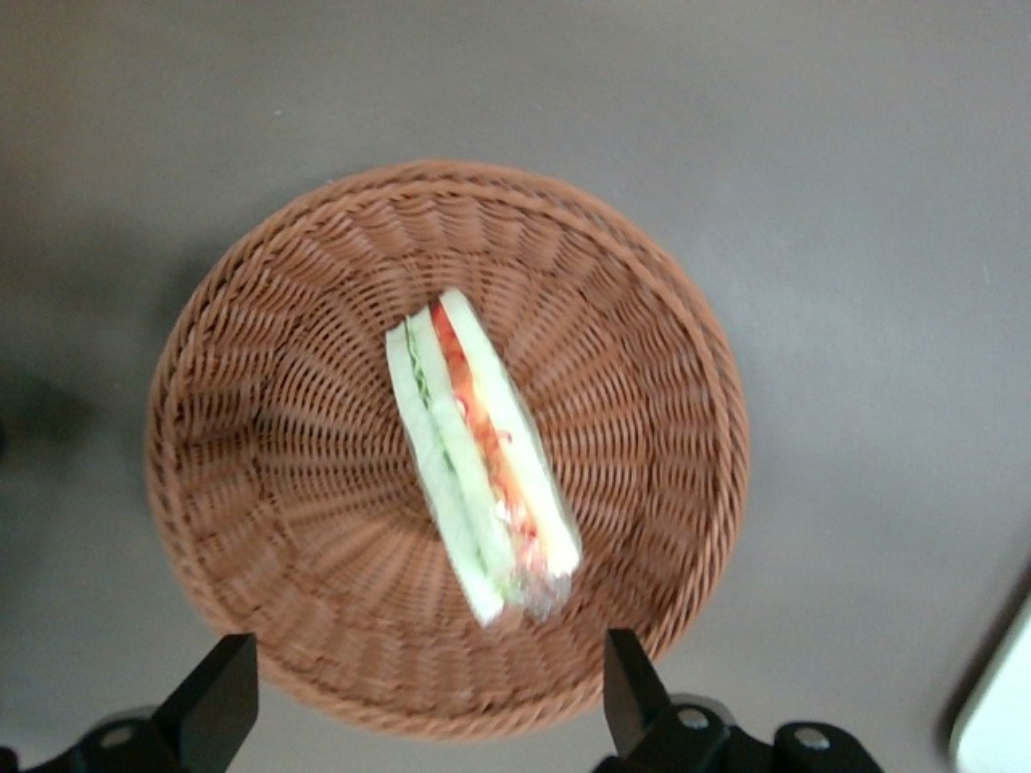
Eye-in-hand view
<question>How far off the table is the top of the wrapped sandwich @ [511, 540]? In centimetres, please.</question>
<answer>12.8 cm.</answer>
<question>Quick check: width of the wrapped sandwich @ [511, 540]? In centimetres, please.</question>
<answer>5.3 cm.</answer>
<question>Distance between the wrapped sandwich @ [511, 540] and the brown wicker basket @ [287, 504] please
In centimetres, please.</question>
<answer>16.5 cm.</answer>
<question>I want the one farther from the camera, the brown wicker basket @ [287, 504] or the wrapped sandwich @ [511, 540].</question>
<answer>The brown wicker basket.</answer>
